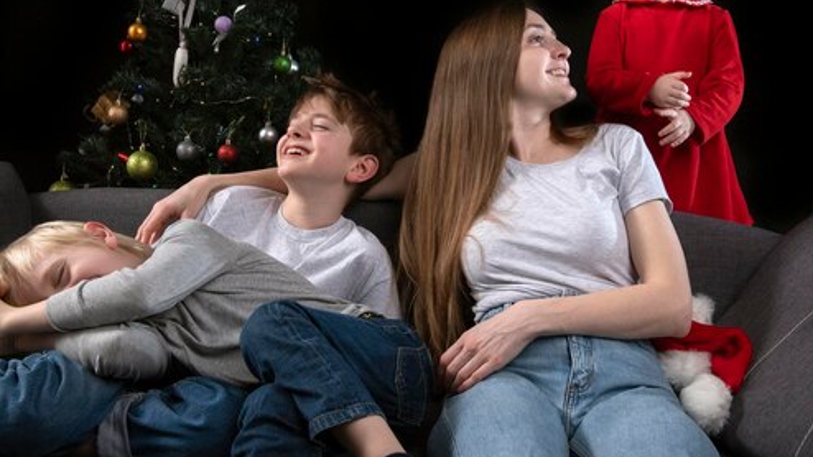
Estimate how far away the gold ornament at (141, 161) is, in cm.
351.8
